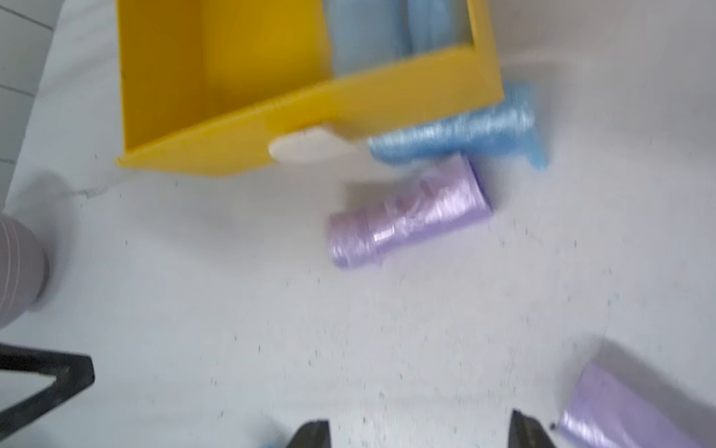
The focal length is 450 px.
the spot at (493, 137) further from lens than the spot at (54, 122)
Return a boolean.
False
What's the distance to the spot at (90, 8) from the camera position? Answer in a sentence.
It's 511mm away.
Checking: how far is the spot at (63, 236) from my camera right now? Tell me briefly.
492mm or so.
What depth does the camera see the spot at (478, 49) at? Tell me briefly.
Roughly 159mm from the viewpoint.
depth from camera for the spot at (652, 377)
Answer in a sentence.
Its depth is about 223mm.
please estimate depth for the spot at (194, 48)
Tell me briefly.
284mm or so.
